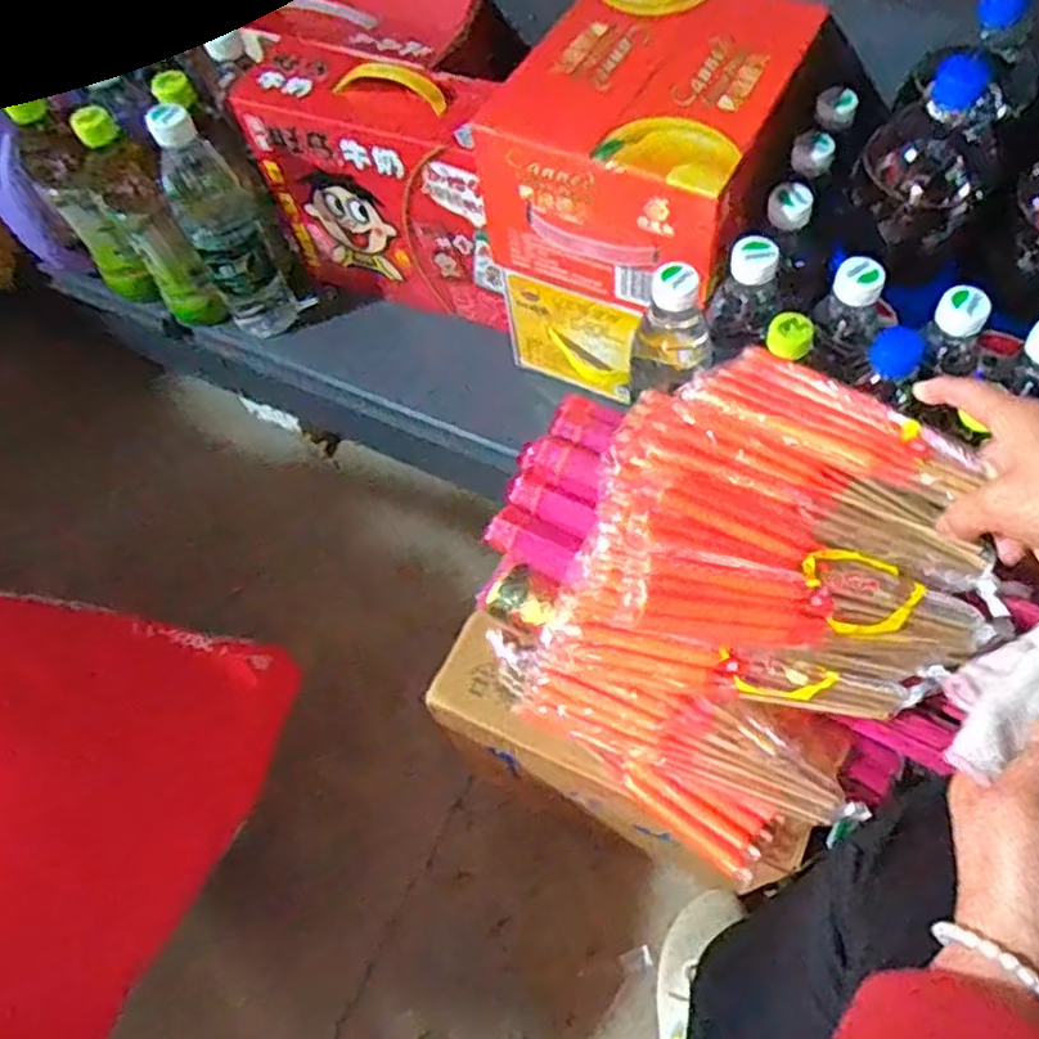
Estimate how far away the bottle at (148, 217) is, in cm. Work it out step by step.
Opposite edges: (88, 106), (198, 326)
Physical span ≈ 23.8 cm
Span in the image = sqrt((198 - 88)^2 + (326 - 106)^2) = 246 px
Focal length ≈ 820 px
Distance = focal length * physical span / span in the image = 820 * 23.8 / 246 = 79.3 cm
